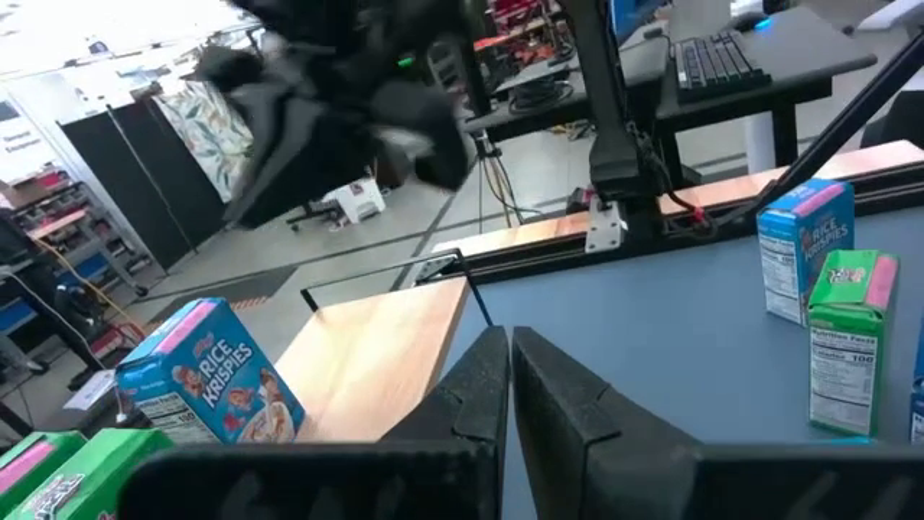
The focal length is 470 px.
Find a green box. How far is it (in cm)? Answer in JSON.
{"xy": [75, 496], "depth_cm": 18.6}
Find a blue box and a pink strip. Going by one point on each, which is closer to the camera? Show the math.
Blue box: at (806, 218), depth ≈ 40.1 cm
Pink strip: at (33, 455), depth ≈ 22.8 cm
Depths: 22.8 < 40.1
Closer to the camera: pink strip
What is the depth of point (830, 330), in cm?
31.0
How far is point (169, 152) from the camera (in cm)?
497.1
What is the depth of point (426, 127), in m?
0.223
